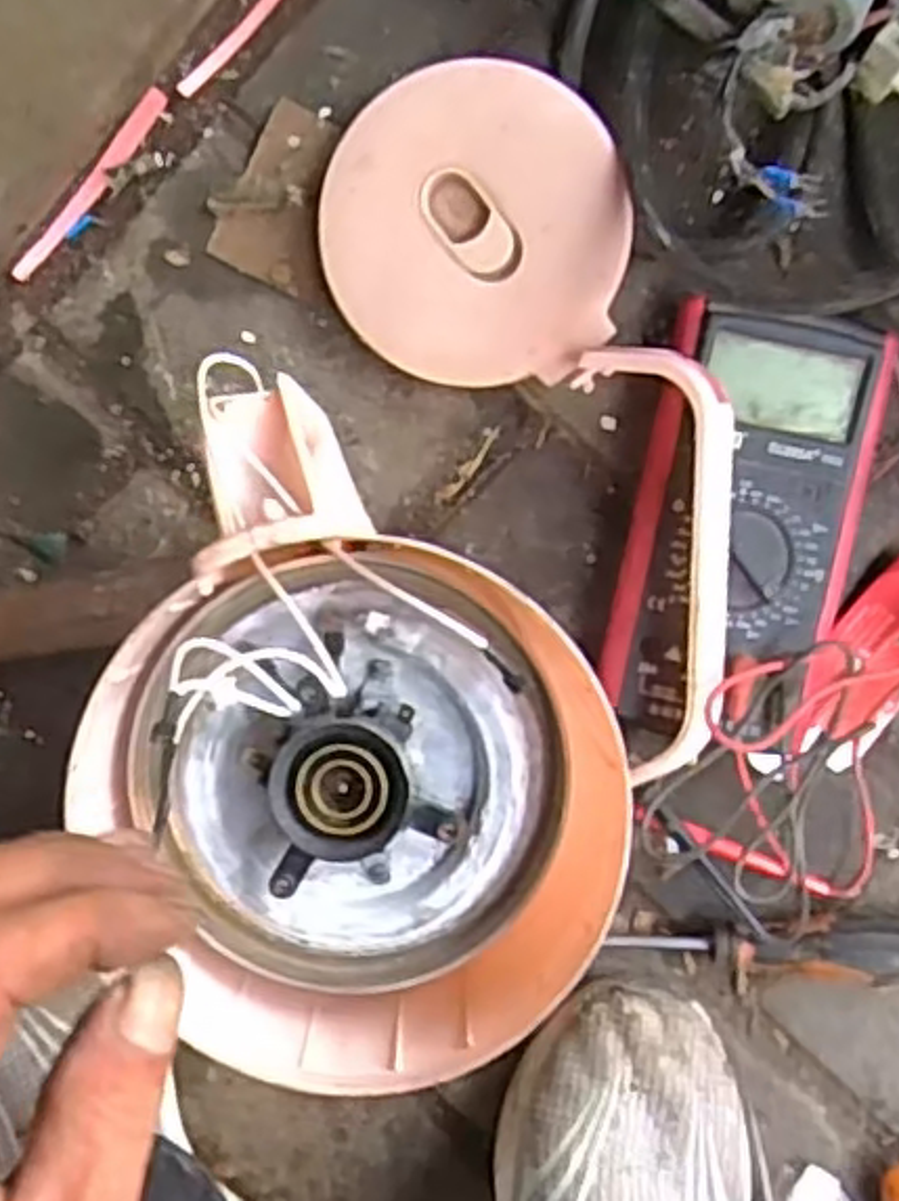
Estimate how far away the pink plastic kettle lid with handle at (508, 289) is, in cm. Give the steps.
Opposite edges: (334, 145), (706, 748)
Physical size ≈ 28.5 cm
Apparent size = √((706 - 334)² + (748 - 145)²) = 709 px
Focal length ≈ 1170 px
Depth = focal length × physical size / apparent size = 1170 × 28.5 / 709 = 47.0 cm
